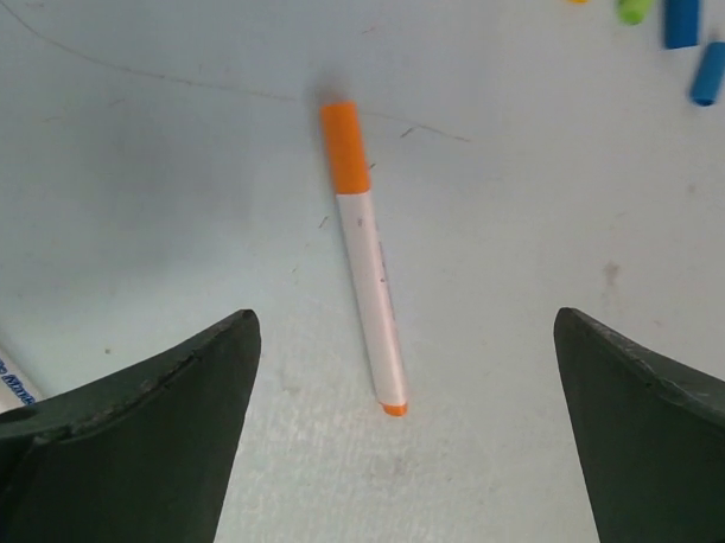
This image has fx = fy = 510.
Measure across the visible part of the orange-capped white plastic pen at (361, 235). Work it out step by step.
True size ≈ 12.4 cm
Opposite edges: (336, 103), (396, 415)
Size in the image = √((396 - 336)² + (415 - 103)²) = 318 px
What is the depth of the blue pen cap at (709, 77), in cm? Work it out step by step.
True size ≈ 3.3 cm
Opposite edges: (700, 104), (723, 42)
Size in the image = √((723 - 700)² + (104 - 42)²) = 66 px
Distance = focal length · true size / size in the image = 510 · 3.3 / 66 = 25.5 cm
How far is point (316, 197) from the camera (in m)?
0.180
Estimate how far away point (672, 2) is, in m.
0.235
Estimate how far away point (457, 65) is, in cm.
19.5
